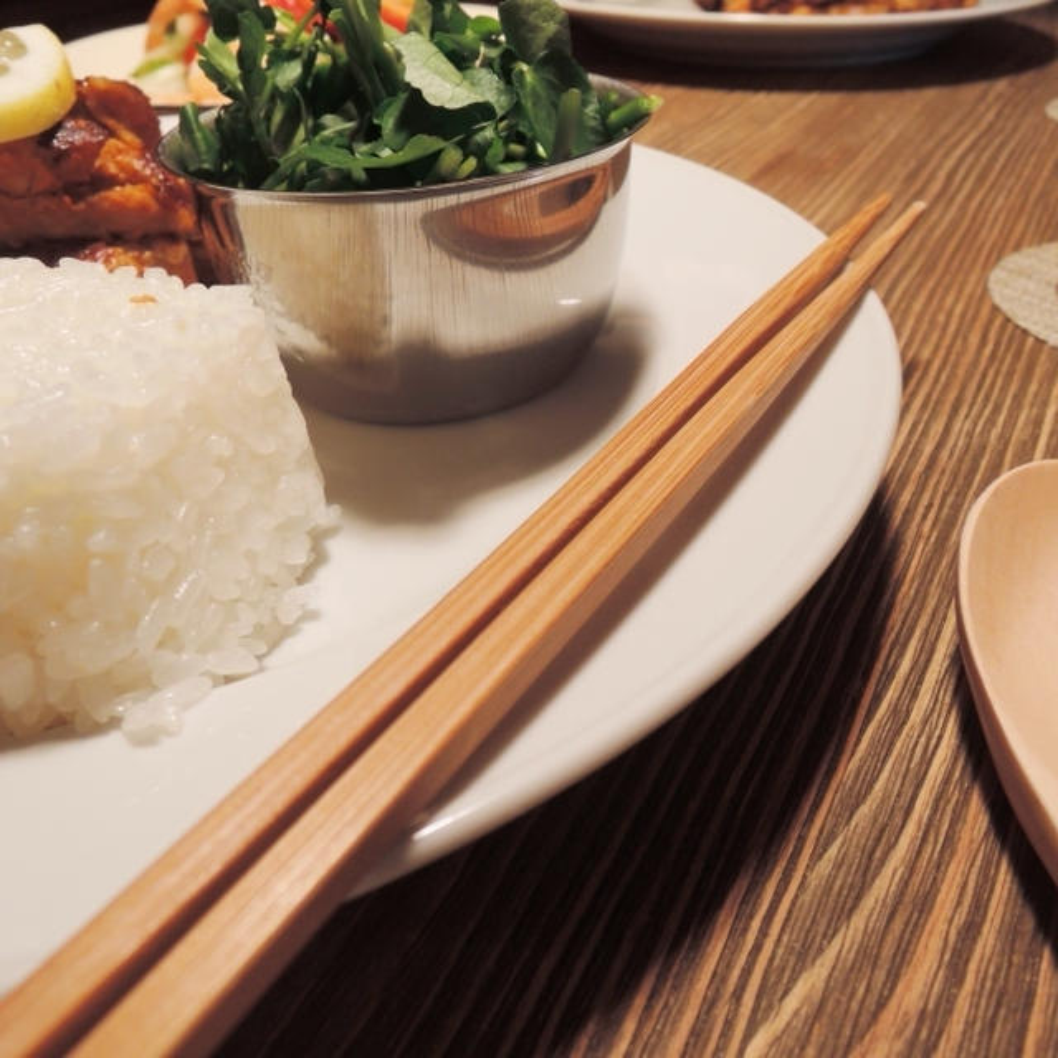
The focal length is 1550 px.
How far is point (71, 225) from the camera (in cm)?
32.6
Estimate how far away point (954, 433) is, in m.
0.307
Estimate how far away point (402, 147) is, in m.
0.275
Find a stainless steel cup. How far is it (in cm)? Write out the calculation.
Pixel: (427, 283)
Opposite edges: (219, 280), (615, 273)
Apparent size = sqrt((615 - 219)**2 + (280 - 273)**2) = 396 px
True size ~ 7.3 cm
Distance = focal length * true size / apparent size = 1550 * 7.3 / 396 = 28.6 cm
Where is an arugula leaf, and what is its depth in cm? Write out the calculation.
Pixel: (435, 75)
Opposite edges: (397, 38), (471, 104)
Apparent size = sqrt((471 - 397)**2 + (104 - 38)**2) = 99 px
True size ~ 1.8 cm
Distance = focal length * true size / apparent size = 1550 * 1.8 / 99 = 28.2 cm
